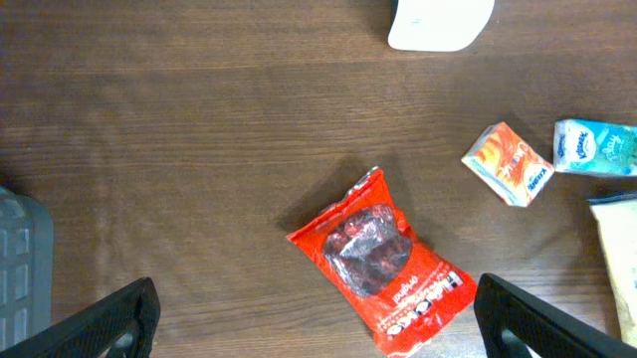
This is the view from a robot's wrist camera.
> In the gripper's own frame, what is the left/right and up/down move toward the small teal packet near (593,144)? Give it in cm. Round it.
28 cm to the right / 4 cm down
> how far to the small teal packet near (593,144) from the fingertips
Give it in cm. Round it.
38 cm
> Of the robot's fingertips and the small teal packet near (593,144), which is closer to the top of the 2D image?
the small teal packet near (593,144)
